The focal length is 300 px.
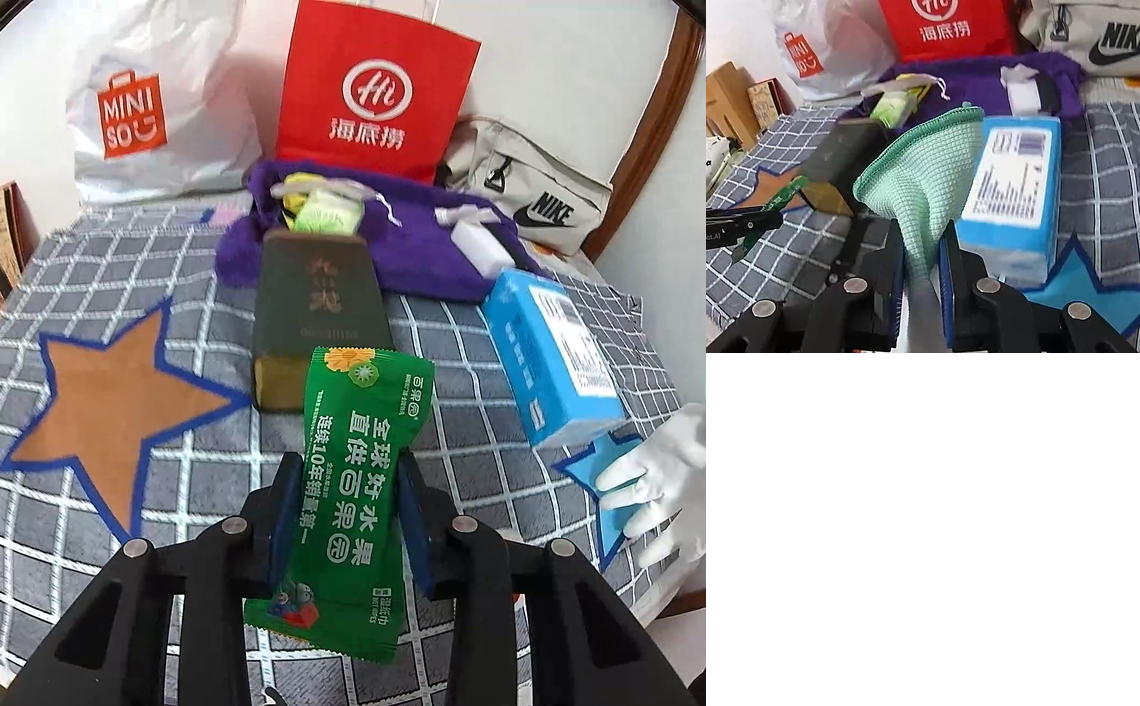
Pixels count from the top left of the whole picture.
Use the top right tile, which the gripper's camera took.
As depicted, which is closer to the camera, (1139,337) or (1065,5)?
(1139,337)

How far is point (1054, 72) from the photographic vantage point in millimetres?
394

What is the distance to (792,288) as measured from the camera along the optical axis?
0.291 metres

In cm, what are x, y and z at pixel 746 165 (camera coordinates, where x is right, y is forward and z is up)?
(-34.6, 50.9, 1.5)

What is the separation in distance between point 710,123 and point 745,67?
464 millimetres

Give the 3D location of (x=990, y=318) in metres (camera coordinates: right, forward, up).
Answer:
(0.017, 0.070, -0.037)

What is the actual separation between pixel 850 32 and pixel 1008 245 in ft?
1.590

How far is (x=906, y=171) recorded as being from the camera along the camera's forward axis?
0.114m

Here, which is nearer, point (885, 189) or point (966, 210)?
point (885, 189)

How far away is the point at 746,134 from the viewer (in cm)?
98.7

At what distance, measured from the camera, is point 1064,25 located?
0.389 metres

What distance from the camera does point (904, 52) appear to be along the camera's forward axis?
0.552m

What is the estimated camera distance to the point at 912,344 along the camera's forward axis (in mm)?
89

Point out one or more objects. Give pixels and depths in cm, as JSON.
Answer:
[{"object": "glove", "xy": [926, 200], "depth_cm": 11.0}]

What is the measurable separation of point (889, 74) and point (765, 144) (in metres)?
0.300

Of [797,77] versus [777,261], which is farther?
[797,77]

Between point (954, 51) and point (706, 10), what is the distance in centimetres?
96.7

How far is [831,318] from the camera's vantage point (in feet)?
0.211
